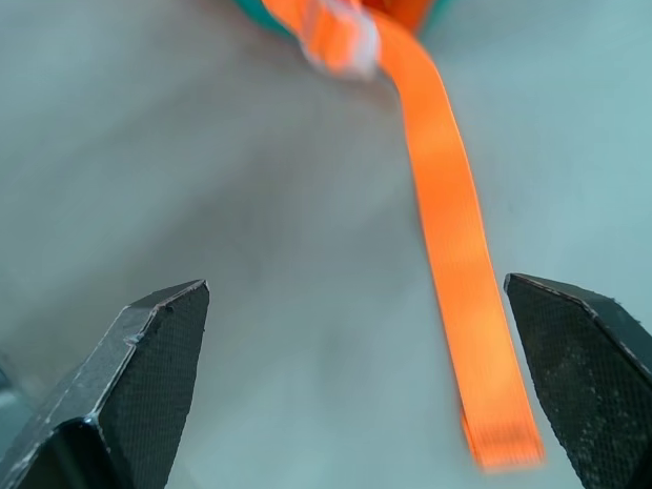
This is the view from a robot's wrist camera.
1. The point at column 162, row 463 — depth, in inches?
About 2.8 inches from the camera.
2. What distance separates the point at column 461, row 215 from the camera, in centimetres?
I'd estimate 17.3 centimetres.
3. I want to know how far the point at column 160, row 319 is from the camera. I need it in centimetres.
It's roughly 7.3 centimetres from the lens.
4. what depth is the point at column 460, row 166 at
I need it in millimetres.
The depth is 180 millimetres.
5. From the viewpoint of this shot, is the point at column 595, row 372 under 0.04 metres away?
no
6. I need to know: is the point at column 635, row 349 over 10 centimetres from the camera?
no
